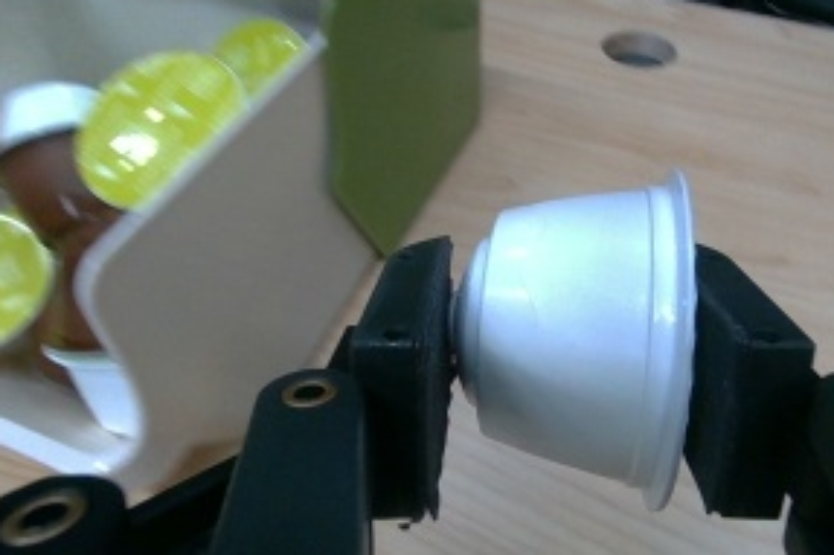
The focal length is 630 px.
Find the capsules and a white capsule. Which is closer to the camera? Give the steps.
Capsules: at (149, 126), depth ≈ 18.6 cm
White capsule: at (582, 332), depth ≈ 8.4 cm
Compare the depths: 8.4 < 18.6
Closer: white capsule
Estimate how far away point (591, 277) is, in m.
0.086
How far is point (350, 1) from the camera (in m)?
0.196
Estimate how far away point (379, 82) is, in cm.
22.9
